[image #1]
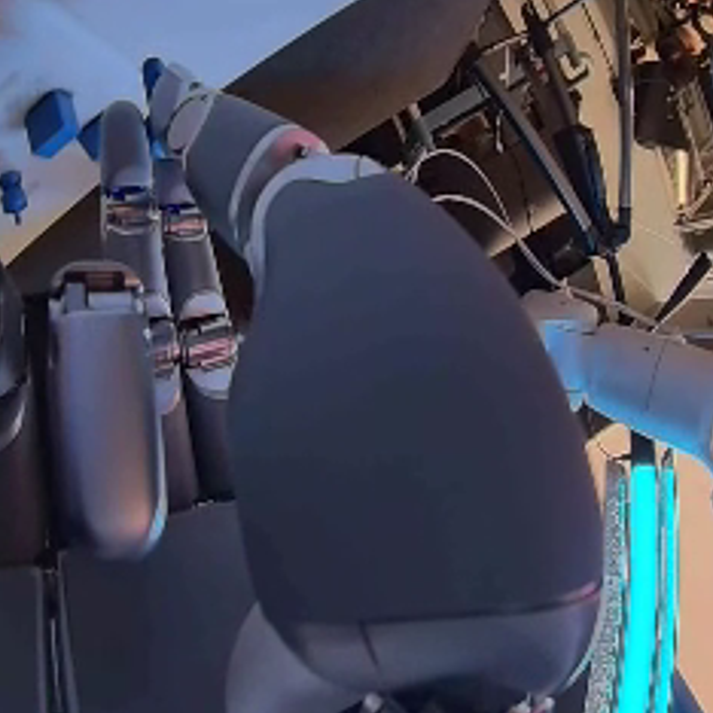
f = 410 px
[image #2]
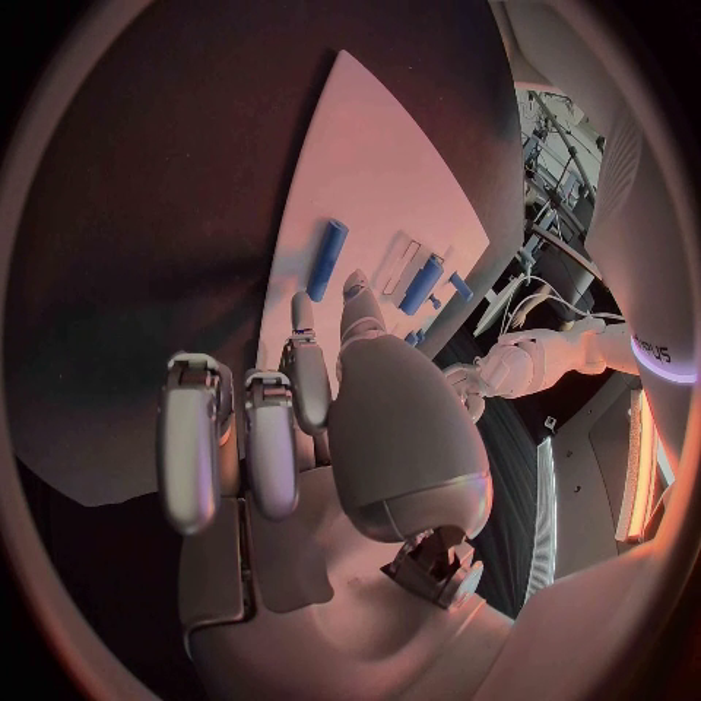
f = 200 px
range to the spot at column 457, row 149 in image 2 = 0.13 m
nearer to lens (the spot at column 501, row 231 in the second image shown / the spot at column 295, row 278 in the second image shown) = the spot at column 295, row 278 in the second image shown
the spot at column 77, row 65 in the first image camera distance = 0.13 m
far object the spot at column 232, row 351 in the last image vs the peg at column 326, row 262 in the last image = the spot at column 232, row 351 in the last image
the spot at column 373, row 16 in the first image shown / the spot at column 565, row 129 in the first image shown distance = 0.57 m
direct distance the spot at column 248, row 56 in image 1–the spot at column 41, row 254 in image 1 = 0.26 m
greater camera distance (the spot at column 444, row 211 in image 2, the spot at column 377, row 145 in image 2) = the spot at column 444, row 211 in image 2
